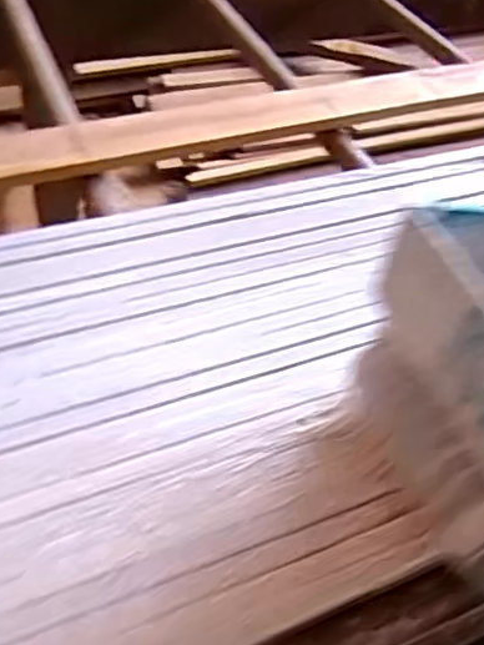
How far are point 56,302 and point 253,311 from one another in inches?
6.03

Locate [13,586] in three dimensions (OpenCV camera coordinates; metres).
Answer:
(-0.123, 0.141, 0.433)

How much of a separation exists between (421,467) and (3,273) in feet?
1.159

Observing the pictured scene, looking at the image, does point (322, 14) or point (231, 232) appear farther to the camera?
point (322, 14)

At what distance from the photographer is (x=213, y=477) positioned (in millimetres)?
488

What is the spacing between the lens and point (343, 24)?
4.178ft

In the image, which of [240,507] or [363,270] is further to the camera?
[363,270]

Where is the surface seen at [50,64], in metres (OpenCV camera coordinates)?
(-0.252, -0.342, 0.955)

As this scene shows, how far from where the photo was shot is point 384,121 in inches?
36.71

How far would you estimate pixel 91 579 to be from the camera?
1.437 feet

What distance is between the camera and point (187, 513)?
46.9 centimetres

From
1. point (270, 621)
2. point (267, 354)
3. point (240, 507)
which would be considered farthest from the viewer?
point (267, 354)

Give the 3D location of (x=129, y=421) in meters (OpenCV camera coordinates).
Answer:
(-0.074, 0.063, 0.512)

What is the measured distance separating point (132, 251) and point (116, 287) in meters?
0.045

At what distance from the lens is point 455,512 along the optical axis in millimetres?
439

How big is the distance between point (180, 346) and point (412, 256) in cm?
20.0

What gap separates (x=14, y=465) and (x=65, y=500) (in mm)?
42

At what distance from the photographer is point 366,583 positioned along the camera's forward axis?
0.449 meters

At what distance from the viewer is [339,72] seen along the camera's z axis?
2.639 m

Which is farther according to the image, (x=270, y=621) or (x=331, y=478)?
(x=331, y=478)

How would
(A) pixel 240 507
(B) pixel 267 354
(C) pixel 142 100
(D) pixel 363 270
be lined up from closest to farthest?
(A) pixel 240 507 → (B) pixel 267 354 → (D) pixel 363 270 → (C) pixel 142 100

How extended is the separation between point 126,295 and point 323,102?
1.383 ft

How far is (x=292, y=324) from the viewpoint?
0.587 metres
